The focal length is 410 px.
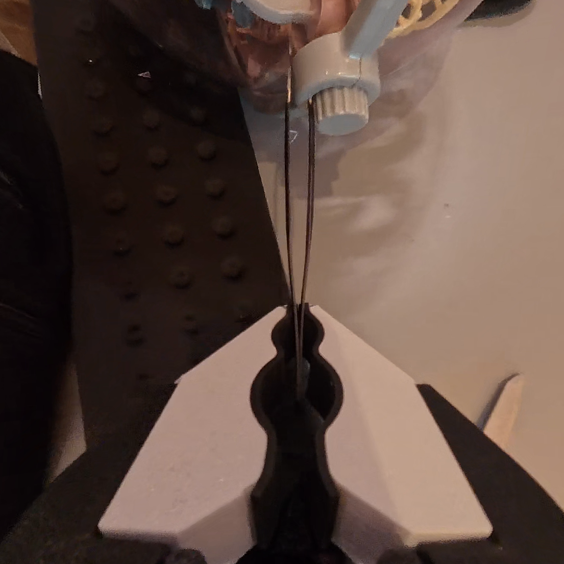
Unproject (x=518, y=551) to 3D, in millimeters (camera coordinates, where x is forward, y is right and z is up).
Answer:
(55, 35, -40)

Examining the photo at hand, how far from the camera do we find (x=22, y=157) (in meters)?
0.181

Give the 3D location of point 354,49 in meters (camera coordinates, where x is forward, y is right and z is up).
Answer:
(0.129, 0.021, 0.065)

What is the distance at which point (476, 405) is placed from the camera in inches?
7.17

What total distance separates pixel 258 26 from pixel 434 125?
0.110m

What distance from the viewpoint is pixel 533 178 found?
0.221m

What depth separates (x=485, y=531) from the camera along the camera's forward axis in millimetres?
58

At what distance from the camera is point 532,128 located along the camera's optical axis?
23.2 centimetres

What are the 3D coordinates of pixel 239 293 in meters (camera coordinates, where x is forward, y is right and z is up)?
(0.189, -0.019, -0.007)

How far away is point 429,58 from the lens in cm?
25.3

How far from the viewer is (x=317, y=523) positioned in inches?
6.05

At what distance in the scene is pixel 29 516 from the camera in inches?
2.44

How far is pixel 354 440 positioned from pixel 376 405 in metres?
0.011

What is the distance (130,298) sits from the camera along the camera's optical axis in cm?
18.7
